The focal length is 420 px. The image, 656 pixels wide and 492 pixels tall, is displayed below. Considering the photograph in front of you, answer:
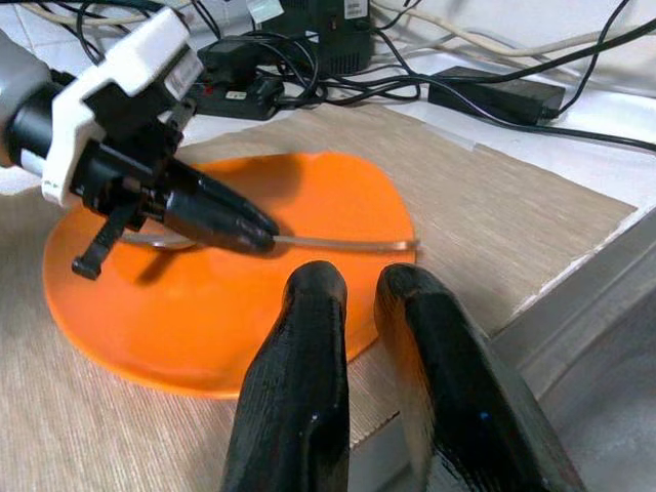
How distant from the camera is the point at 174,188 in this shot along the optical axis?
22.8cm

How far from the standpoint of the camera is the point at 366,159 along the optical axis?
1.202 ft

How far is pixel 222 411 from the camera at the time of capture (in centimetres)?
17.8

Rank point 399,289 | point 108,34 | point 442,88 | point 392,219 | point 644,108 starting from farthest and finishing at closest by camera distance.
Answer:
point 108,34 → point 442,88 → point 644,108 → point 392,219 → point 399,289

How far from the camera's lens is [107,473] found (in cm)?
15.9

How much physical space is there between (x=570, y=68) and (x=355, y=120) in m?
0.216

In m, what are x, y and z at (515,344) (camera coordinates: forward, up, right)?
(0.206, -0.052, 0.095)

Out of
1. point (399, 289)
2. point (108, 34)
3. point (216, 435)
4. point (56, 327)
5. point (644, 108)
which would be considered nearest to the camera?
point (399, 289)

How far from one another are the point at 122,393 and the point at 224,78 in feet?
1.194

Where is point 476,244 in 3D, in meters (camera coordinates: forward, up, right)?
(0.267, -0.002, 0.097)

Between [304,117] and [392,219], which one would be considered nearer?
[392,219]

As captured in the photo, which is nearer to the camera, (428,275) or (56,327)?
(428,275)

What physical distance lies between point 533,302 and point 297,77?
38.1 centimetres

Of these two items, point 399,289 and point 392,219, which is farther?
point 392,219

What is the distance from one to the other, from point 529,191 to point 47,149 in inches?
12.49

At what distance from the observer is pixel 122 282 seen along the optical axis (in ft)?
0.789

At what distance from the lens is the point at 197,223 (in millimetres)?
233

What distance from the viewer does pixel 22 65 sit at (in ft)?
0.632

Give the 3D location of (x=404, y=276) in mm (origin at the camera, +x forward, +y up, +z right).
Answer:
(89, -7, 17)

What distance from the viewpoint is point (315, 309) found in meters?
0.074

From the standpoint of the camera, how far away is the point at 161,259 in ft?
0.836

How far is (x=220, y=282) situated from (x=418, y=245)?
0.127m

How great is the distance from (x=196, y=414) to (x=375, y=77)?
1.577 ft
